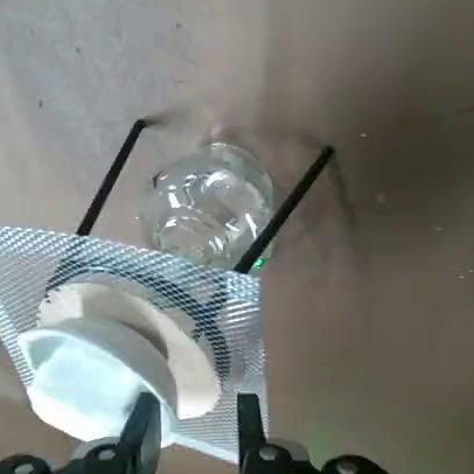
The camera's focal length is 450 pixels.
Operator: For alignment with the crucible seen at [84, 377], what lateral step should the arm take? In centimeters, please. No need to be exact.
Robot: 4 left
